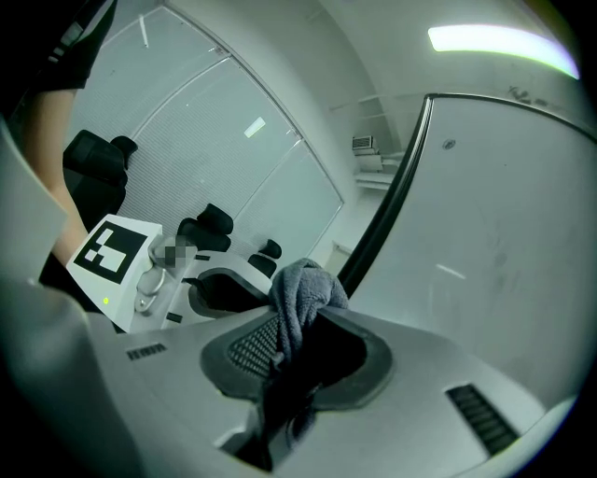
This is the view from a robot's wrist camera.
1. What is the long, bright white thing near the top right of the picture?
It is a ceiling light.
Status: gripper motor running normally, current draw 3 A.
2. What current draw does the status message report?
The status message reports a current draw of 3 A.
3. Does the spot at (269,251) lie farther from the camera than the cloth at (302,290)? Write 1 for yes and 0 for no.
1
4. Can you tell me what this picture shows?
A wide-angle view of a pale room shows a grey cloth at a dark-edged gripper, with black chairs, a person's arm and a black-and-white marker nearby.
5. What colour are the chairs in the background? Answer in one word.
Black
